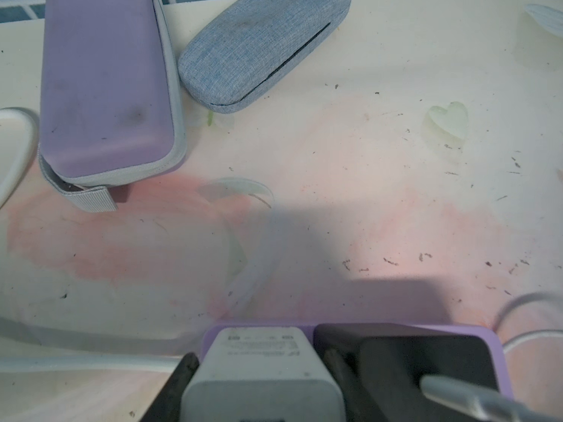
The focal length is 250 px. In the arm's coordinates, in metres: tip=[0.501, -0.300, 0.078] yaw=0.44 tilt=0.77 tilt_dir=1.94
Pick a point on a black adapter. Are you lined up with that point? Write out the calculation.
Black adapter: pixel (416, 358)
Going straight down, the gripper lands at: (255, 333)
Error right in the picture: about 0.050 m
Error up in the picture: about 0.001 m
Picture right, in the arm's axes = (cos(yaw), sin(yaw)) = (cos(0.44), sin(0.44)) = (0.905, 0.426)
Picture up, in the arm's axes = (-sin(yaw), cos(yaw)) = (-0.426, 0.905)
Move = error right * picture right + error up * picture up = 0.050 * (0.905, 0.426) + 0.001 * (-0.426, 0.905) = (0.045, 0.022) m
Target = tip + move = (0.501, -0.300) + (0.045, 0.022) = (0.546, -0.278) m
Distance to move = sqrt(0.045^2 + 0.022^2) = 0.050 m
Lined up (within 0.02 m)? 0.050 >= 0.02, so no
